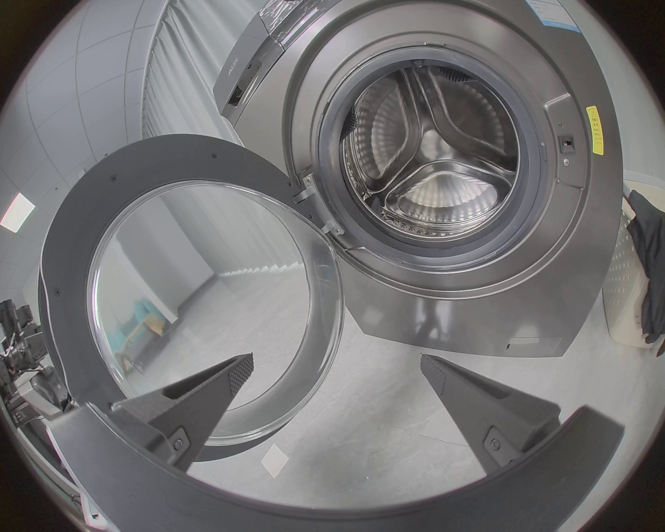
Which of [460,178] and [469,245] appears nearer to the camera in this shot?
[469,245]

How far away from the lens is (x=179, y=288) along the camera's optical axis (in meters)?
2.592

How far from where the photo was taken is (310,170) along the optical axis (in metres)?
0.299

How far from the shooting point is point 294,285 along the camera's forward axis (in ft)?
4.175

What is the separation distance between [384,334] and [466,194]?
465mm

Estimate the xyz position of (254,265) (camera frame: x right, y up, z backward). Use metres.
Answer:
(-0.893, 0.011, -1.968)

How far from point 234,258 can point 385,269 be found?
226.5cm

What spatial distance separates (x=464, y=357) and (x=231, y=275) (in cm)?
303.3

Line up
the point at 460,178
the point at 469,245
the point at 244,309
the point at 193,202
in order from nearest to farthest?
1. the point at 469,245
2. the point at 460,178
3. the point at 244,309
4. the point at 193,202

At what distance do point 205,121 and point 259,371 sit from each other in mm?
1665

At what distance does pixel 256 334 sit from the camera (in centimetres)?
98.7

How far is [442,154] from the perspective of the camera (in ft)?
1.250

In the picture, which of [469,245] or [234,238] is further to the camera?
[234,238]

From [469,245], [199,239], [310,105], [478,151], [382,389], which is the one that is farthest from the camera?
[199,239]

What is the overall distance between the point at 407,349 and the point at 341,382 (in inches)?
9.20

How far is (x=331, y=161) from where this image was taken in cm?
27.0

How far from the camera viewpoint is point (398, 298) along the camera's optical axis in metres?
0.384

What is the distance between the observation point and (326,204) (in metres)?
0.321

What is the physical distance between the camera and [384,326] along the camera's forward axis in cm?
49.5

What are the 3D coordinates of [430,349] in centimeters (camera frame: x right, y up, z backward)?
(27.7, -23.6, -44.6)

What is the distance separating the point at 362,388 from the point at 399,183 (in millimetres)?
624

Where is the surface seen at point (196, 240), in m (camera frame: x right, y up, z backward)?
(-2.318, 0.430, -2.606)

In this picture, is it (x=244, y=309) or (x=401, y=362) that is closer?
(x=401, y=362)
